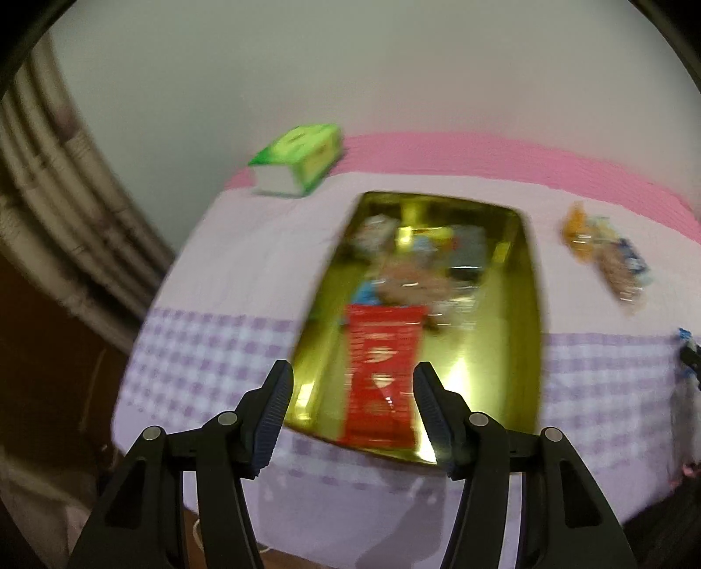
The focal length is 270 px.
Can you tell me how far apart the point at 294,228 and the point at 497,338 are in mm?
263

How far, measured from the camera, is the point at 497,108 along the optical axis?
34.5cm

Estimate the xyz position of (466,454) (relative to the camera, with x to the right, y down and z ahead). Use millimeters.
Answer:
(33, 46, 64)

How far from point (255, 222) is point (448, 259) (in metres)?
0.261

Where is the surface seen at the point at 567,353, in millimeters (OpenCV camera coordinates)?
(199, 52, 186)

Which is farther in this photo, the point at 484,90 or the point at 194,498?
the point at 484,90

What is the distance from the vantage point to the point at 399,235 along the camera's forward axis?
270 millimetres

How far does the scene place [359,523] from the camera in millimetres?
150

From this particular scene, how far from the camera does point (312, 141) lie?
1.136 feet

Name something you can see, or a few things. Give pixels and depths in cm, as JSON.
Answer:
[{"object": "gold tin tray", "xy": [528, 306], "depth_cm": 19.9}, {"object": "green tissue box", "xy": [302, 157], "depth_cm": 32.8}, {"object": "long red packet", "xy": [381, 372], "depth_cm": 18.8}]

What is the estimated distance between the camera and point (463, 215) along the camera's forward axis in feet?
0.841

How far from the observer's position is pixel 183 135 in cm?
45.9

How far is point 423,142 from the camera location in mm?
412

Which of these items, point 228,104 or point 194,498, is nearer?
point 194,498

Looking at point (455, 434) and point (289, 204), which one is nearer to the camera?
point (455, 434)

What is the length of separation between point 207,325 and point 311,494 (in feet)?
0.672

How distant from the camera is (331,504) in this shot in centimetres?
16.1

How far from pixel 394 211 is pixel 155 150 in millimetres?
663
